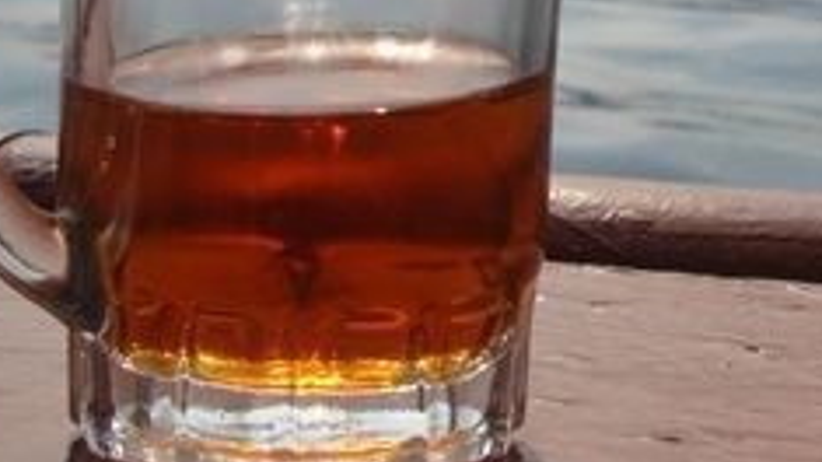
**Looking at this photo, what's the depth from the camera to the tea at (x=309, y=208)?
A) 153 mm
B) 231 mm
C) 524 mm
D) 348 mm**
D)

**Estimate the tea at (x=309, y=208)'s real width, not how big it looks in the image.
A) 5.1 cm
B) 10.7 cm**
A)

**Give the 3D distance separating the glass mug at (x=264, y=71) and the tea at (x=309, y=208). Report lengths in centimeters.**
1.6 cm.

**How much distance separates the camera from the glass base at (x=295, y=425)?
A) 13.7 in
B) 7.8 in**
A)

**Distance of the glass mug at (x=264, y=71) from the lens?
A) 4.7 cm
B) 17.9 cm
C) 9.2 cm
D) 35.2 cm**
D)

